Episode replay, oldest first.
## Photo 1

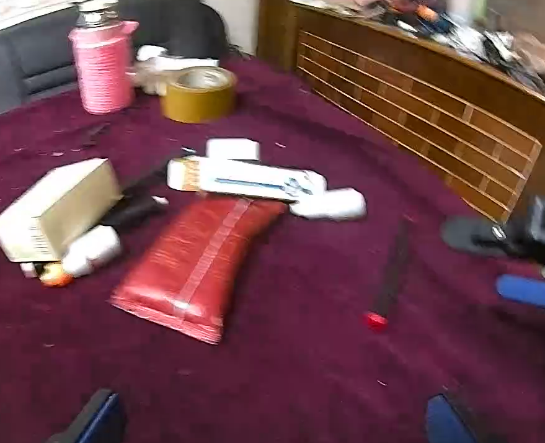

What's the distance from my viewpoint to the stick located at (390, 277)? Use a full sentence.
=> From where the picture was taken, the stick located at (390, 277) is about 31.3 centimetres away.
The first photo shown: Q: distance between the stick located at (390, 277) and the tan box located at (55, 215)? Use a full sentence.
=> The straight-line distance between the stick located at (390, 277) and the tan box located at (55, 215) is 28.0 centimetres.
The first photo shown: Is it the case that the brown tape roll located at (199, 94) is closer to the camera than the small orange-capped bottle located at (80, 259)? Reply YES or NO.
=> NO
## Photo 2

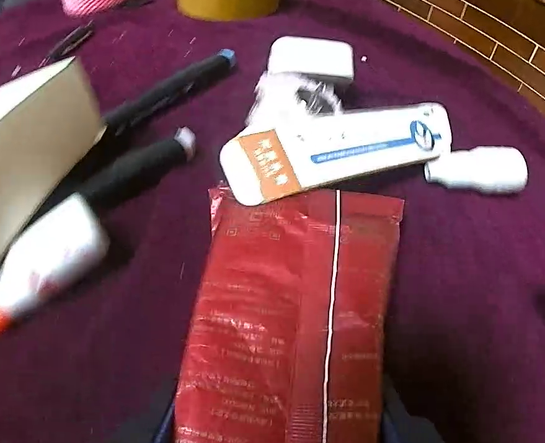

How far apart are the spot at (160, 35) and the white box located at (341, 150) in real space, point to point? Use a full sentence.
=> The vector from the spot at (160, 35) to the white box located at (341, 150) has a length of 22.6 centimetres.
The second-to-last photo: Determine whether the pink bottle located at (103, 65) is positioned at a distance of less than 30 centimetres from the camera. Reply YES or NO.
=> NO
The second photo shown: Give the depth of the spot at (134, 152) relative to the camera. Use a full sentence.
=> Along the camera's viewing axis, the spot at (134, 152) is 17.4 centimetres out.
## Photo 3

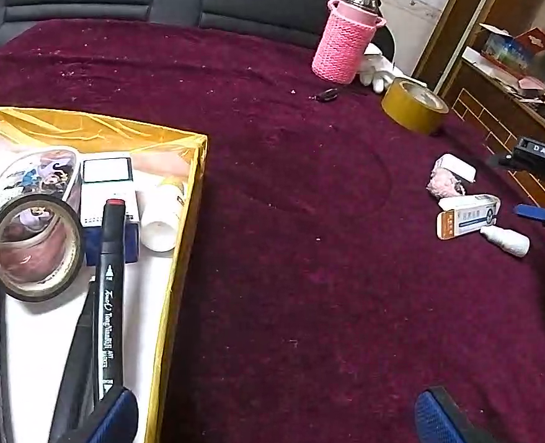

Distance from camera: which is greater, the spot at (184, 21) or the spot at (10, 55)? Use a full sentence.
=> In this photo, of the spot at (184, 21) and the spot at (10, 55), the more distant one is the spot at (184, 21).
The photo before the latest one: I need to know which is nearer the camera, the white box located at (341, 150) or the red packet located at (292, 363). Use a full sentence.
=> Of the white box located at (341, 150) and the red packet located at (292, 363), nearest the camera position is the red packet.
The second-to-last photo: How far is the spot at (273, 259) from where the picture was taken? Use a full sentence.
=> The range from the camera to the spot at (273, 259) is 13.1 centimetres.
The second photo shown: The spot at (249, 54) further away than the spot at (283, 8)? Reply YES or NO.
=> NO
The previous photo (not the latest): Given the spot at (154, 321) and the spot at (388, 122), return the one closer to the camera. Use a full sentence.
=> Of the spot at (388, 122) and the spot at (154, 321), the one nearer the lens is the spot at (154, 321).
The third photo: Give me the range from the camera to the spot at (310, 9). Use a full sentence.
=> The distance from the camera to the spot at (310, 9) is 143.6 centimetres.
